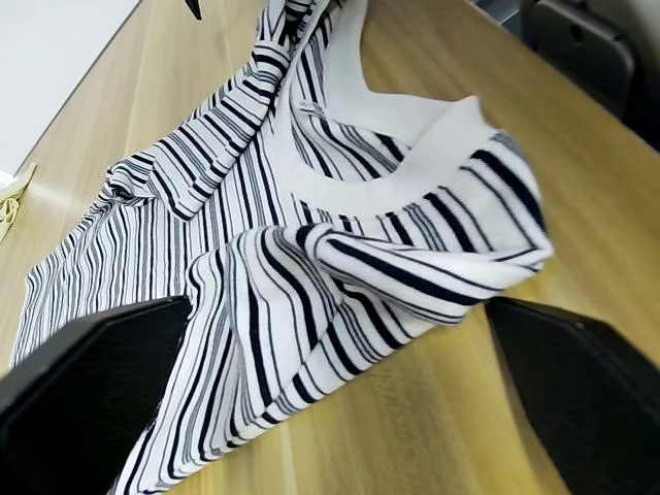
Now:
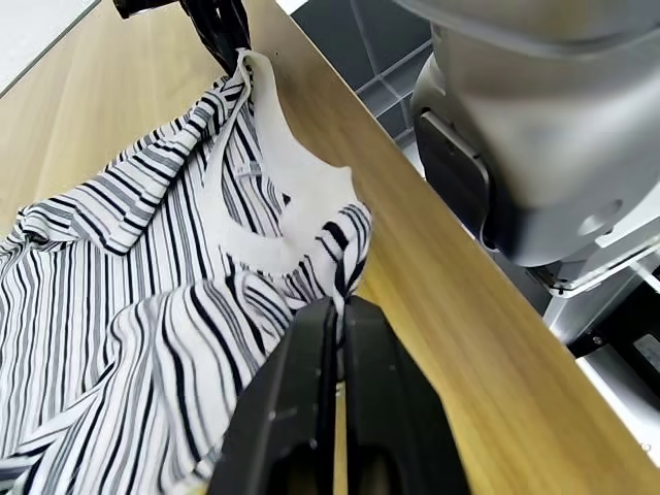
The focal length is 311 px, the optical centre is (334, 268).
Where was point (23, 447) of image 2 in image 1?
hidden
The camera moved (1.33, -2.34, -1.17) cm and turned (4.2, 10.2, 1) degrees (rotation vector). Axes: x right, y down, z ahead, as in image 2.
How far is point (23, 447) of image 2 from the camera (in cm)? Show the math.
Same point in image 1: hidden, so can't triangulate
Estimated depth ~ 13.0 cm
